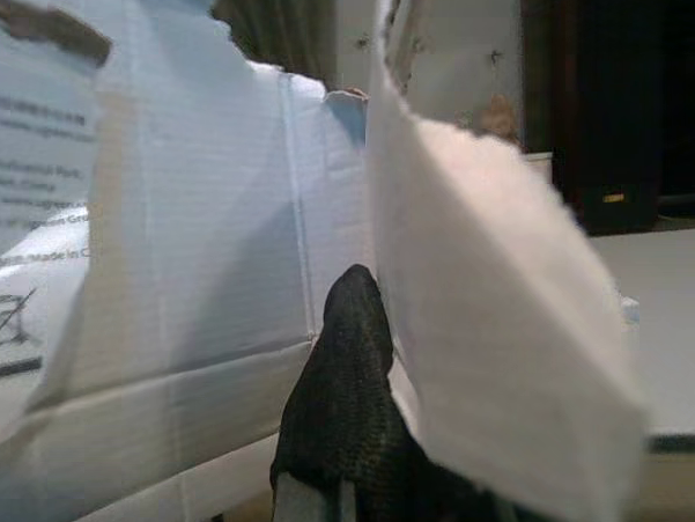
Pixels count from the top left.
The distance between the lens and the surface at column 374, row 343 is 7.5 centimetres.
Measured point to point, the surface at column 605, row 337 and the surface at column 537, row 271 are 1.2 centimetres apart.
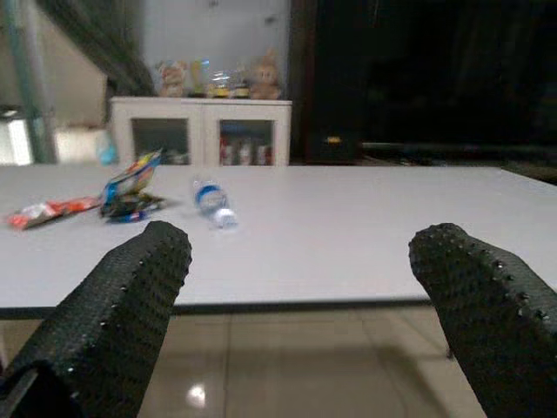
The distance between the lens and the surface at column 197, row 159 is 134.0 centimetres.
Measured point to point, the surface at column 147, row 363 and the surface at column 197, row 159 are 131.6 centimetres apart.
